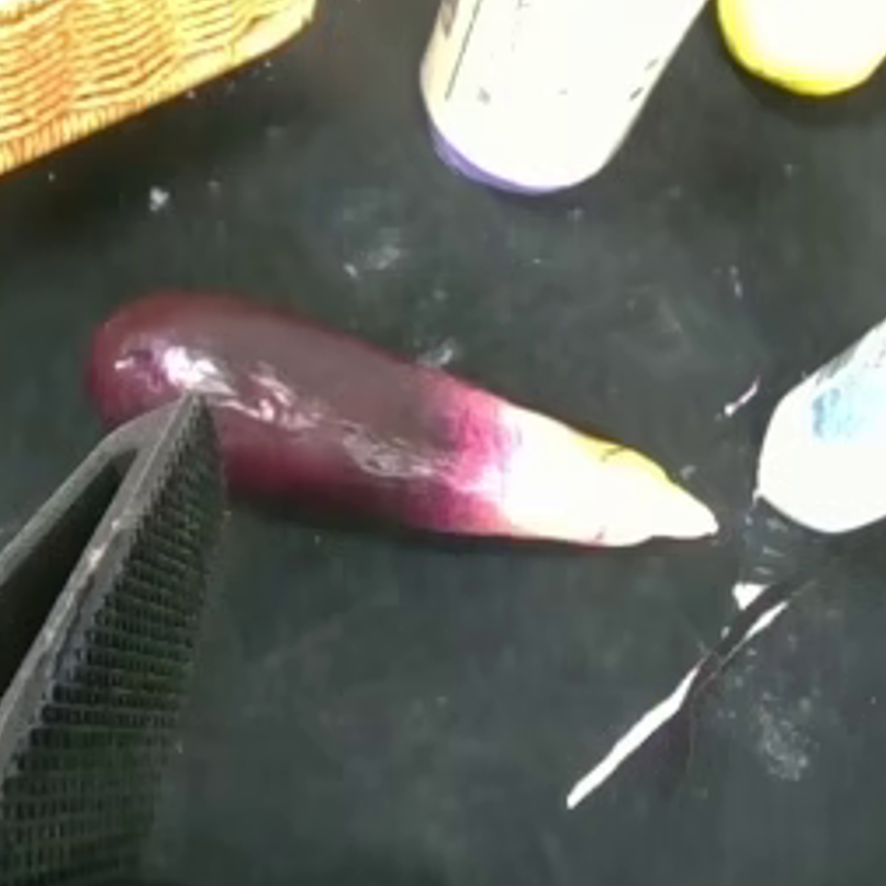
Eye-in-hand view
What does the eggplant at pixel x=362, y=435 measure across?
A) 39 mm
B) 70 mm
A)
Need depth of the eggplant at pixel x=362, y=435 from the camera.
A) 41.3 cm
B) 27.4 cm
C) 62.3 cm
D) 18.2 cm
B)
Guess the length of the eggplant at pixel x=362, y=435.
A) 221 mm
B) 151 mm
B)
